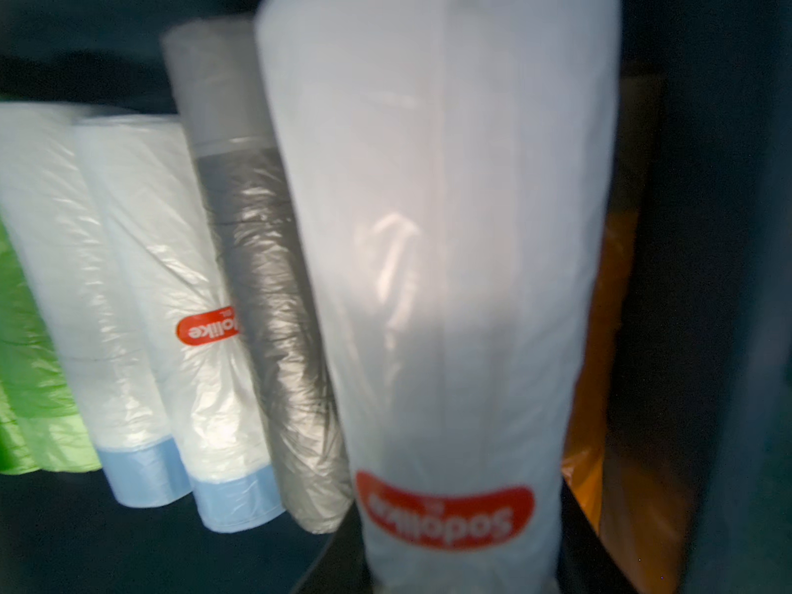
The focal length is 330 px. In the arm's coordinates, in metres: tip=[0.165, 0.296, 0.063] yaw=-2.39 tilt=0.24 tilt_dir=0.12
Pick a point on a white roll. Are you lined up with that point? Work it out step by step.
White roll: at (135, 159)
Spot straight below the gripper: (466, 457)
Offset right in the picture ≈ -0.105 m
Offset up in the picture ≈ 0.079 m
Picture right, in the arm's axes = (cos(yaw), sin(yaw)) = (cos(-2.39), sin(-2.39)) = (-0.731, -0.683)
Picture up, in the arm's axes = (-sin(yaw), cos(yaw)) = (0.683, -0.731)
Move = offset right × picture right + offset up × picture up = -0.105 × (-0.731, -0.683) + 0.079 × (0.683, -0.731) = (0.131, 0.014) m
New position = tip + move = (0.165, 0.296) + (0.131, 0.014) = (0.296, 0.310) m
Length of the move = √(0.131² + 0.014²) = 0.132 m
Lined up (within 0.02 m)? 0.132 ≥ 0.02, so no
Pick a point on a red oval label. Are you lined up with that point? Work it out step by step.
Red oval label: at (412, 524)
Spot straight below the gripper: (466, 457)
Offset right in the picture ≈ -0.004 m
Offset up in the picture ≈ 0.022 m (measured parallel to the ground, though from here the point appears below the landing spot)
Picture right, in the arm's axes = (cos(yaw), sin(yaw)) = (cos(-2.39), sin(-2.39)) = (-0.731, -0.683)
Picture up, in the arm's axes = (-sin(yaw), cos(yaw)) = (0.683, -0.731)
Move = offset right × picture right + offset up × picture up = -0.004 × (-0.731, -0.683) + 0.022 × (0.683, -0.731) = (0.018, -0.013) m
New position = tip + move = (0.165, 0.296) + (0.018, -0.013) = (0.183, 0.283) m
Length of the move = √(0.018² + (-0.013)²) = 0.022 m
Lined up (within 0.02 m)? 0.022 ≥ 0.02, so no
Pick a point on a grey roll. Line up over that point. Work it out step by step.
Grey roll: at (211, 58)
Spot straight below the gripper: (466, 457)
Offset right in the picture ≈ -0.072 m
Offset up in the picture ≈ 0.103 m
Picture right, in the arm's axes = (cos(yaw), sin(yaw)) = (cos(-2.39), sin(-2.39)) = (-0.731, -0.683)
Picture up, in the arm's axes = (-sin(yaw), cos(yaw)) = (0.683, -0.731)
Move = offset right × picture right + offset up × picture up = -0.072 × (-0.731, -0.683) + 0.103 × (0.683, -0.731) = (0.123, -0.026) m
New position = tip + move = (0.165, 0.296) + (0.123, -0.026) = (0.288, 0.270) m
Length of the move = √(0.123² + (-0.026)²) = 0.126 m
Lined up before moving (within 0.02 m)? 0.126 ≥ 0.02, so no
